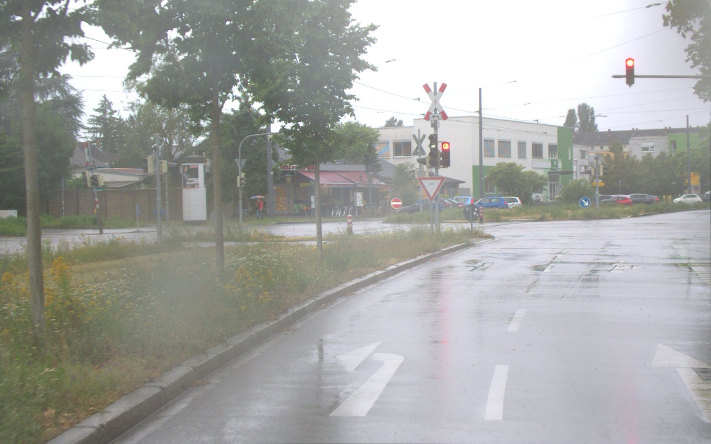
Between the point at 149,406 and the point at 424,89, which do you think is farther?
the point at 424,89

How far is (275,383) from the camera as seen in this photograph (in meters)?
10.4

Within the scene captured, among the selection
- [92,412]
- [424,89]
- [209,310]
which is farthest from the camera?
[424,89]

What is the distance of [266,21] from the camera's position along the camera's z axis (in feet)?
56.3

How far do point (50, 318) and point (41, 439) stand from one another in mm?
3244

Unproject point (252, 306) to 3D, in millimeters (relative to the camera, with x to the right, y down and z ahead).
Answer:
(-1149, 1019, 14525)

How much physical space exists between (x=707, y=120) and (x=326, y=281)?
24804 mm

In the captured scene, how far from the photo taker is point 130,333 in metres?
10.7

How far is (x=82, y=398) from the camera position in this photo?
27.6 feet

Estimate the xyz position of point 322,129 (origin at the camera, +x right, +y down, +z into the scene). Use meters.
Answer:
(-0.60, -1.69, 24.55)

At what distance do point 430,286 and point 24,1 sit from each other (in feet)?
89.2

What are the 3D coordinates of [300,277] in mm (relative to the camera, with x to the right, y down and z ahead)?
(-764, 871, 18590)

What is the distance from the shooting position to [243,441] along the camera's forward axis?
7.91 meters

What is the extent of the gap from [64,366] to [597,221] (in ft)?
198

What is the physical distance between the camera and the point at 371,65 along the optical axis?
23.5m

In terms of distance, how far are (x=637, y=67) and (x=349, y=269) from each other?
21.4m

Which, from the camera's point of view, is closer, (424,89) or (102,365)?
(102,365)

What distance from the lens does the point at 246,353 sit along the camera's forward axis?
475 inches

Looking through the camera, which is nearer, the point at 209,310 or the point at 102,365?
the point at 102,365

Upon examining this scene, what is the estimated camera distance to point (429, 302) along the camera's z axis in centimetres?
3710

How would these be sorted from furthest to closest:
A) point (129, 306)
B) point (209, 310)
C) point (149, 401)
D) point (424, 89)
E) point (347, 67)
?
point (424, 89), point (347, 67), point (209, 310), point (129, 306), point (149, 401)

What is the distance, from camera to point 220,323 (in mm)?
11331

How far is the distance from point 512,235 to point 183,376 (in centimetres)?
3438
